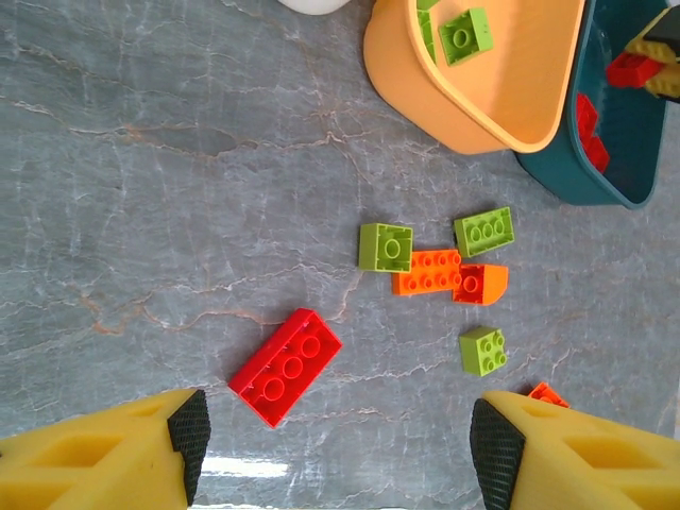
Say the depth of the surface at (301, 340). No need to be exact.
10 inches.
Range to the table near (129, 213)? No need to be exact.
8 inches.
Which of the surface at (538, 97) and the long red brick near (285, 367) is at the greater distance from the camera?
The surface at (538, 97).
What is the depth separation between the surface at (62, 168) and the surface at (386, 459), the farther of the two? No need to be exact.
4 inches.
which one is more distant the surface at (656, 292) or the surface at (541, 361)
The surface at (656, 292).
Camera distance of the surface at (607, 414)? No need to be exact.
19 inches.
